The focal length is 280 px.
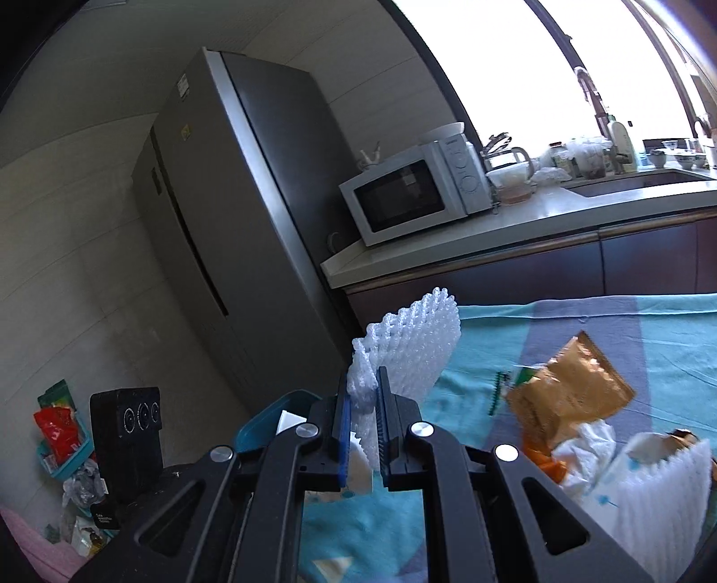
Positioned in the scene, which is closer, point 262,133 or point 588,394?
point 588,394

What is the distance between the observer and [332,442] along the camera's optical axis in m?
0.07

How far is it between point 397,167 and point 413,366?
755mm

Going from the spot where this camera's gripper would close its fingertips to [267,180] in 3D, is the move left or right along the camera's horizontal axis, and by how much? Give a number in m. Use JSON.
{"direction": "left", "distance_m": 0.264}

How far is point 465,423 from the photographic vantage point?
9.75 inches

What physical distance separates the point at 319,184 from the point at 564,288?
2.664ft

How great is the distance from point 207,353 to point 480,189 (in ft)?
4.79

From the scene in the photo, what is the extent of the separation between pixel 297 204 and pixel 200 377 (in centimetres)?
110.2

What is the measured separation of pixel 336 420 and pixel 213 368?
1.55 m

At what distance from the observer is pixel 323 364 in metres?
0.88

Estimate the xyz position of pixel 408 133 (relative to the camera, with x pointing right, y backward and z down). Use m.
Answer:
(0.201, -0.971, -0.742)

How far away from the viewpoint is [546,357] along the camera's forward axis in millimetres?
265

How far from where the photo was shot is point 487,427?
0.752 feet

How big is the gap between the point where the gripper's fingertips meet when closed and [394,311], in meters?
0.64

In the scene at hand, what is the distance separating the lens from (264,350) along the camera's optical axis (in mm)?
1014

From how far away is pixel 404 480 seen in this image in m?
0.07

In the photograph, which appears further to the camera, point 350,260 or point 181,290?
point 181,290

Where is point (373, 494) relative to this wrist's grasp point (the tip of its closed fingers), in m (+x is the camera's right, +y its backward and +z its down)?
(0.011, -0.083, 0.132)

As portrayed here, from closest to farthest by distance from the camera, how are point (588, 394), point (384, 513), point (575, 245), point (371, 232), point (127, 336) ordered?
point (588, 394)
point (384, 513)
point (575, 245)
point (371, 232)
point (127, 336)

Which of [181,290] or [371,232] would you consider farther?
[181,290]

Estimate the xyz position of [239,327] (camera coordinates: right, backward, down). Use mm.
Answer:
(-477, -1018, 64)

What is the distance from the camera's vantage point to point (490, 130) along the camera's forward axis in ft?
2.95

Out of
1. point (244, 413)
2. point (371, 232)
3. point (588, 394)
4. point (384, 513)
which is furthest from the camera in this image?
point (244, 413)

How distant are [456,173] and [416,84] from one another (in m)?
0.57

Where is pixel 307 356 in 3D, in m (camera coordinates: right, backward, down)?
(-0.177, -0.899, 0.152)

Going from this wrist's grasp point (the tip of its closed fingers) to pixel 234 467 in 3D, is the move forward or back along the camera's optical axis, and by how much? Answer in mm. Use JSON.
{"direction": "back", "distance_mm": 67}

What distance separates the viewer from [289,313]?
0.83 metres
